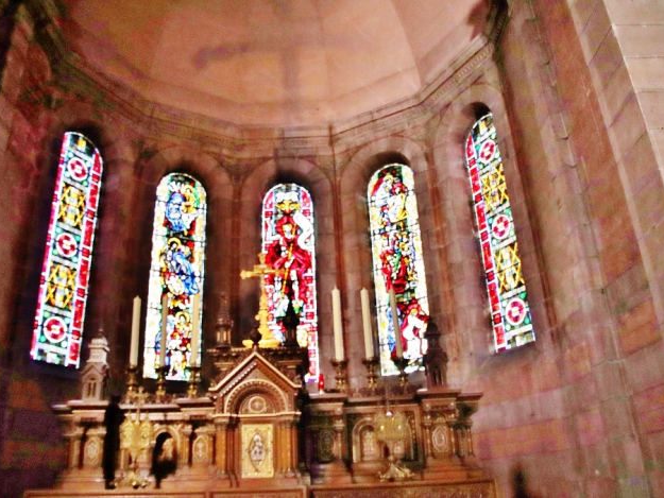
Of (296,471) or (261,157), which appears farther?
(261,157)

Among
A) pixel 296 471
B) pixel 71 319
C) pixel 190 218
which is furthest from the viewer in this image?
pixel 190 218

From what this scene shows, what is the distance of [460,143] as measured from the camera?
10812mm

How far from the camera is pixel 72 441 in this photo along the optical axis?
18.7ft

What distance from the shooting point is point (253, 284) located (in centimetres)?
1092

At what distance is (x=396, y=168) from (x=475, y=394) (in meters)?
6.56

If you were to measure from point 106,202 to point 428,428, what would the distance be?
6.94 meters

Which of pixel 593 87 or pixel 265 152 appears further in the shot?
pixel 265 152

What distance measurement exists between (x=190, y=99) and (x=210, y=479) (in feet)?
26.8

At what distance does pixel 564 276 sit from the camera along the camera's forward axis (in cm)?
751

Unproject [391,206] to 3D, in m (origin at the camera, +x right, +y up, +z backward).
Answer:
(1.10, 0.79, -11.59)

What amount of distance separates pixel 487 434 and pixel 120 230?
6467 mm

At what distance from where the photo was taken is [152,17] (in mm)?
11246

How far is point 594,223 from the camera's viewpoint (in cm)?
661

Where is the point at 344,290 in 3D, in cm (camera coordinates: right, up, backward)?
(22, -72, -1094)

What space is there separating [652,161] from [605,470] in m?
3.40

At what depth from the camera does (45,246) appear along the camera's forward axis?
897 centimetres

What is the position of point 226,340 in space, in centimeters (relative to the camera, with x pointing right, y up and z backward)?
(-110, -96, -651)

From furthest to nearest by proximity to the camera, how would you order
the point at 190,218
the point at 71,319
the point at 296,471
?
the point at 190,218 > the point at 71,319 > the point at 296,471

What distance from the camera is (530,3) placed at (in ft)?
26.4

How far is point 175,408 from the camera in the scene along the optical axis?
591 cm

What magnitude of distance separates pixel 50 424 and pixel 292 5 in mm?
8344

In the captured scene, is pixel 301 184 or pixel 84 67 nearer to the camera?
pixel 84 67
